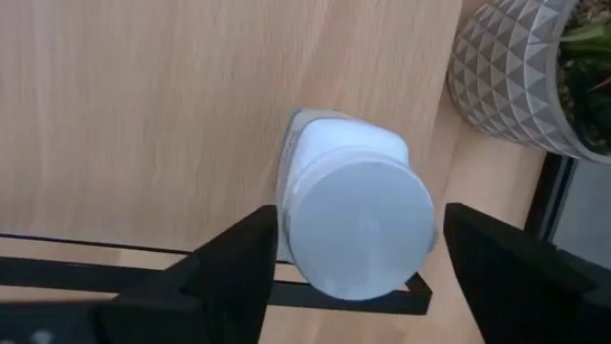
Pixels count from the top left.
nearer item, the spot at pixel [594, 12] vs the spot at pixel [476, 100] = the spot at pixel [594, 12]
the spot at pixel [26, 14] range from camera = 147 mm
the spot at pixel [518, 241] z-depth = 80 mm
